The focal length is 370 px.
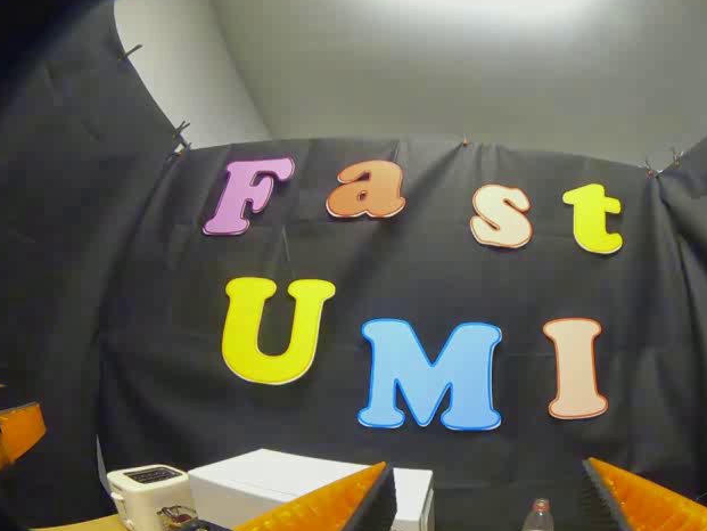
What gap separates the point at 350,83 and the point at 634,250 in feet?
6.782

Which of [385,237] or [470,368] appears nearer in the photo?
[470,368]

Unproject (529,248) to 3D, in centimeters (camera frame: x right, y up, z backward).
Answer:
(48.0, 6.1, -92.2)

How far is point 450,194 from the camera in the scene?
104.5 cm

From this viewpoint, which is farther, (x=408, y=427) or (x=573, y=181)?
(x=573, y=181)

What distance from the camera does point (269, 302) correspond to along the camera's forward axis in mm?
983

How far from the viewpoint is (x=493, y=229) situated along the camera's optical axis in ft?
3.178

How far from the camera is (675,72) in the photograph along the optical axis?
117.7 cm

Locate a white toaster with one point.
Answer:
(149, 497)

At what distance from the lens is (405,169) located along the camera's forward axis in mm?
1109

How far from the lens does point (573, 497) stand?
1.960 feet

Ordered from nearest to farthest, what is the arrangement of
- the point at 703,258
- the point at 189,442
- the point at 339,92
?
1. the point at 703,258
2. the point at 189,442
3. the point at 339,92

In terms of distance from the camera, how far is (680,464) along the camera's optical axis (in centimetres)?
50.3

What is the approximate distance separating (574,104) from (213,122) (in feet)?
7.132

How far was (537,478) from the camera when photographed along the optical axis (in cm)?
65.1

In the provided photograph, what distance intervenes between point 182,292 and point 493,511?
1092mm

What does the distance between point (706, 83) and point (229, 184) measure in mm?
2441

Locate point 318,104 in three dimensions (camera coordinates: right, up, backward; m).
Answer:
(-0.342, 1.267, -2.364)
